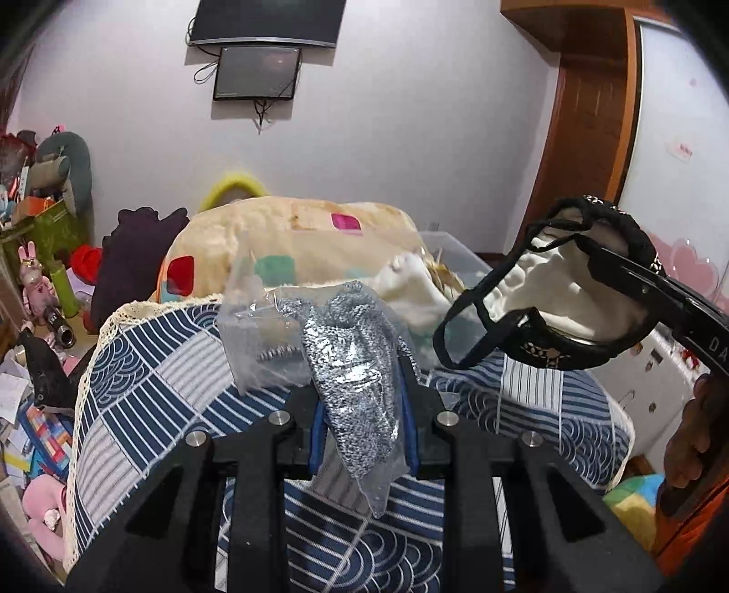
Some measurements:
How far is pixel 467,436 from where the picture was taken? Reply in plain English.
The range from the camera to pixel 467,436 is 2.7 inches.
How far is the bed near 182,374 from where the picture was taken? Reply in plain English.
The range from the camera to the bed near 182,374 is 8.0 inches.
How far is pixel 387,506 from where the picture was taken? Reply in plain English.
The range from the camera to pixel 387,506 is 5.6 inches.
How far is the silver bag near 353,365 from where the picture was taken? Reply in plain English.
The range from the camera to the silver bag near 353,365 is 4.0 inches.
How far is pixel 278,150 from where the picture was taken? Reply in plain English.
The range from the camera to pixel 278,150 is 49.2 inches.
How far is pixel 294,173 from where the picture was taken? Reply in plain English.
The range from the camera to pixel 294,173 is 53.2 inches.
